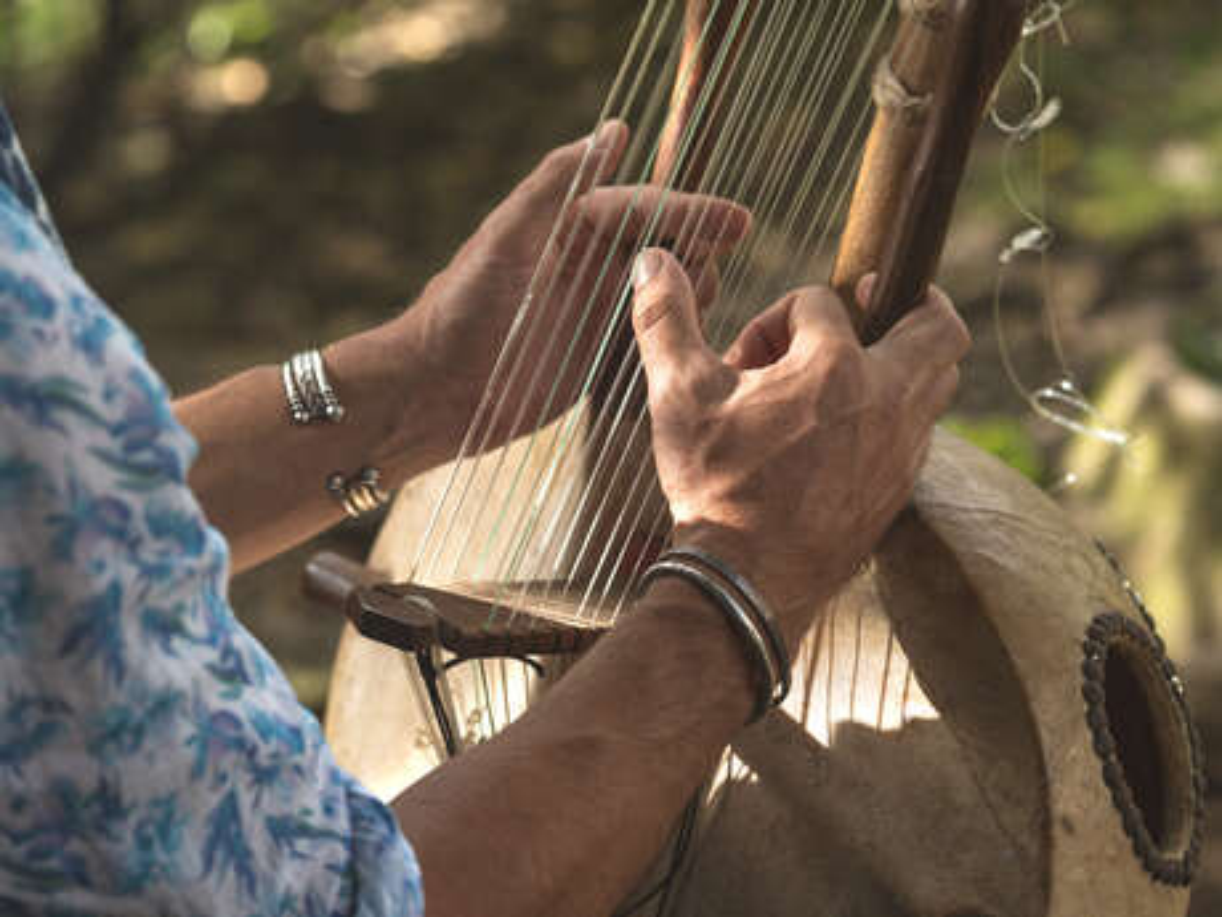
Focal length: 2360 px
Between the sound hole seen at <1146, 745> and the silver bangle bracelet seen at <734, 620>, the distance is 23.2 cm.
The front-to-back separation from the silver bangle bracelet seen at <734, 620> back to the beaded bracelet seen at <309, 389> is 26.1 cm.
Of the stacked bracelet seen at <737, 617> and the sound hole seen at <1146, 745>, the one with the larger depth is the sound hole.
Of the spot at <208, 588> and the spot at <904, 418>, nearest the camera position is the spot at <208, 588>.
The spot at <118, 509> has a depth from the camera of 66.3 cm.
